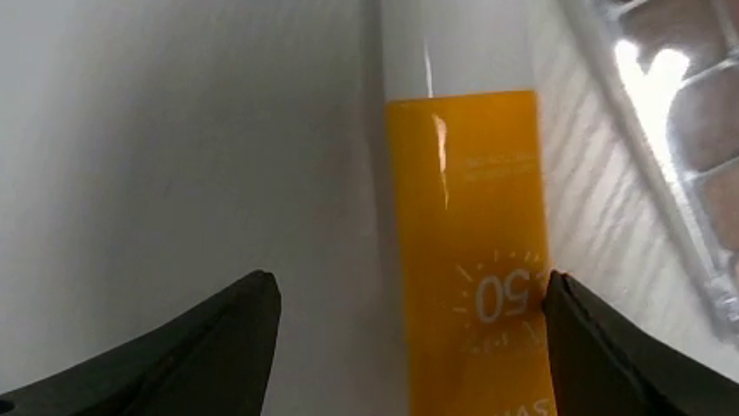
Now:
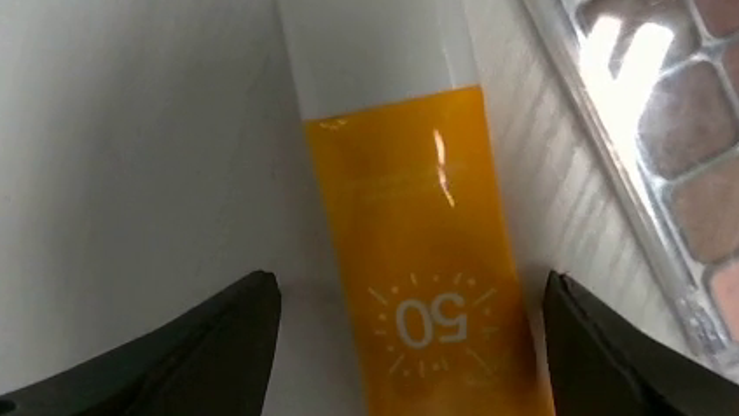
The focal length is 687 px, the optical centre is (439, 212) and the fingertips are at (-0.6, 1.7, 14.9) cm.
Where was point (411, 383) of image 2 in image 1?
[476, 360]
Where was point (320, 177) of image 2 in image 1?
[398, 159]
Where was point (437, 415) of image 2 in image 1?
[489, 391]
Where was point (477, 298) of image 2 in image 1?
[538, 273]
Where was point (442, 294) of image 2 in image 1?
[514, 270]
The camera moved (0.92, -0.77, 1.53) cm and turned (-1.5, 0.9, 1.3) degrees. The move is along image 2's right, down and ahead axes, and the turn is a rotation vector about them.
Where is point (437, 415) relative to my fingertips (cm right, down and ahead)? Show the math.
Match in image 1: (489, 391)
Lens distortion: small
Corrected for the turn = (489, 391) rotated by (1.5, -0.9, -1.3) degrees = (482, 371)
Shift in x = 482 - 437 = 45 px
Pixels from centre = 482 - 439 = 43 px
Depth = (focal length * move right - pixels from centre * move ahead) / shift = (687 * 0.92 - 43 * 1.53) / 45 = (632.04 - 65.79) / 45 = 566.25 / 45 = 12.6 cm
Right of the camera = (x - centre x) * depth / focal length = (437 - 439) * 12.6 / 687 = 0.0 cm
Down from the camera = (y - centre y) * depth / focal length = (415 - 212) * 12.6 / 687 = 3.7 cm
Offset = (right, down, depth) - fingertips = (0.0, 3.7, 12.6) - (-0.6, 1.7, 14.9) = (0.6, 2.0, -2.3) cm
Between the fingers? maybe
